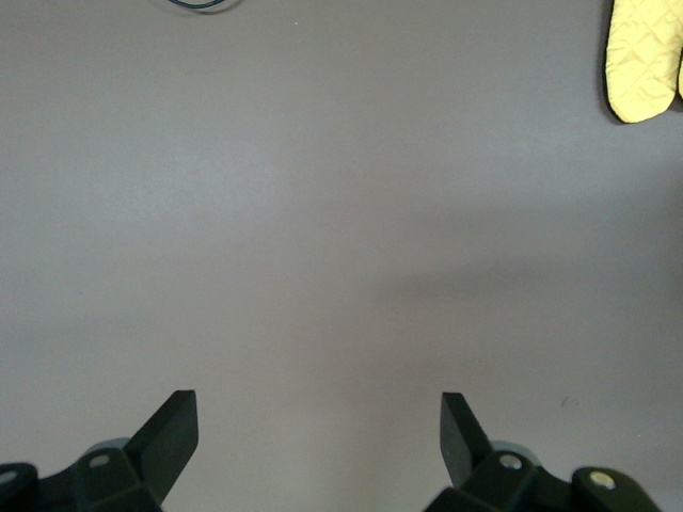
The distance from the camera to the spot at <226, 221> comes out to 59.2 centimetres.
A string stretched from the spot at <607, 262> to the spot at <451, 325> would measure 25.0 centimetres.
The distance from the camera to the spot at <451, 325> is 62.2 centimetres.
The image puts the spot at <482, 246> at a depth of 60.5 centimetres.
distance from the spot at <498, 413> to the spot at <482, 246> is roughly 26.6 centimetres
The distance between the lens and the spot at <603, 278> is 61.6 centimetres.
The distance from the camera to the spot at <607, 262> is 61.2 centimetres.
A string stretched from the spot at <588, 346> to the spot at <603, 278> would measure 10.6 centimetres.
